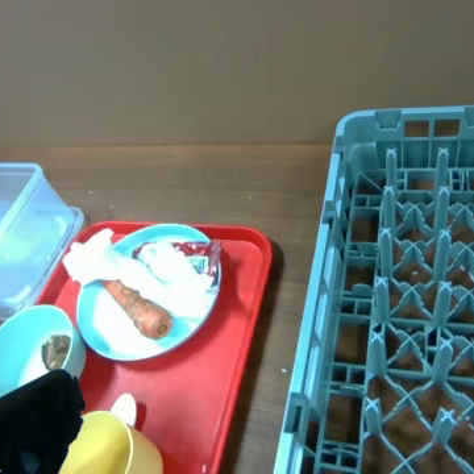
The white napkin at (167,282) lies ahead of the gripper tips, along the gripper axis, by 36.7 cm.
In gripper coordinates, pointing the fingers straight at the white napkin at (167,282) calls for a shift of 13.5 cm to the left and 19.0 cm down.
